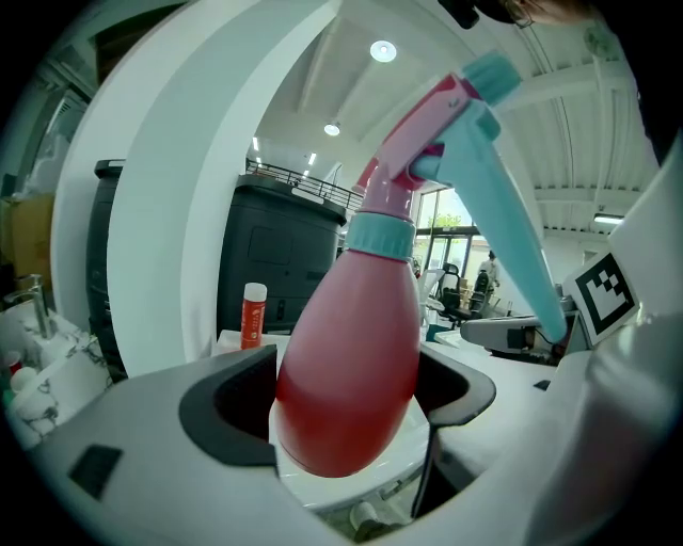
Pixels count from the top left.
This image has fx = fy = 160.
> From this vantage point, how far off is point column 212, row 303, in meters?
Around 0.420 m.
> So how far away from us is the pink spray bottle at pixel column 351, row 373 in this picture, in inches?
Looks like 2.6 in.
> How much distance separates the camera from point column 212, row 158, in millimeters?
About 225 mm from the camera.
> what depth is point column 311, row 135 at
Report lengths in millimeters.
It's roughly 4622 mm from the lens.
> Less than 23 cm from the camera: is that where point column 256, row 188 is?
no
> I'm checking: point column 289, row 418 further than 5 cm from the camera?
yes
